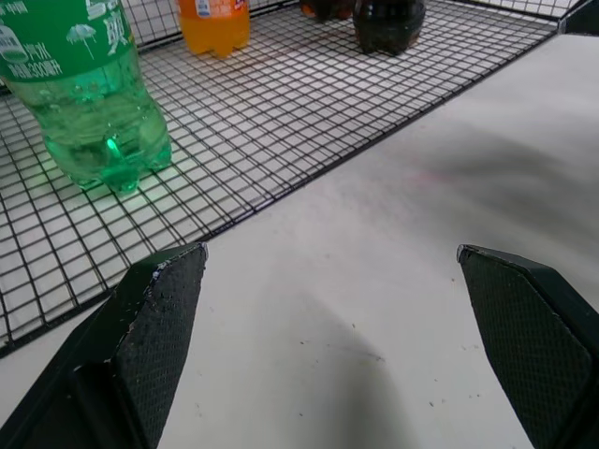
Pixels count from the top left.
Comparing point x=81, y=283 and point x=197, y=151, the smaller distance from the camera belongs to point x=81, y=283.
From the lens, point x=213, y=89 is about 11.8 inches away.
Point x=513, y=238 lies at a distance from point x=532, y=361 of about 4.4 inches.
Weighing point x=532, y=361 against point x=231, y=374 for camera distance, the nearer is point x=532, y=361.
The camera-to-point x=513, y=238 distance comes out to 6.5 inches.
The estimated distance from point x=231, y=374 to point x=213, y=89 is 9.5 inches.
